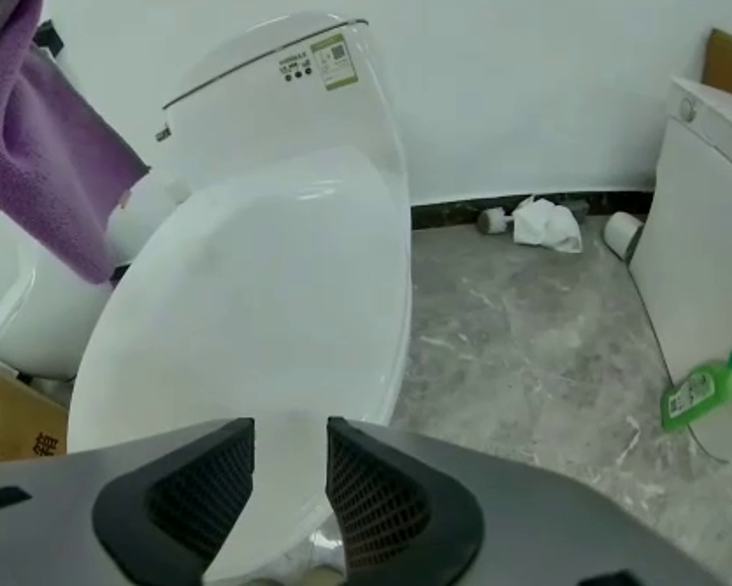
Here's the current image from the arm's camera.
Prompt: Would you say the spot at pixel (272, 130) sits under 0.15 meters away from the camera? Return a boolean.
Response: False

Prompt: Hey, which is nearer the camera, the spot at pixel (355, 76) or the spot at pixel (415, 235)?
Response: spot at pixel (355, 76)

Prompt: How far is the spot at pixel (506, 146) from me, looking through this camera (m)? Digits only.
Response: 0.667

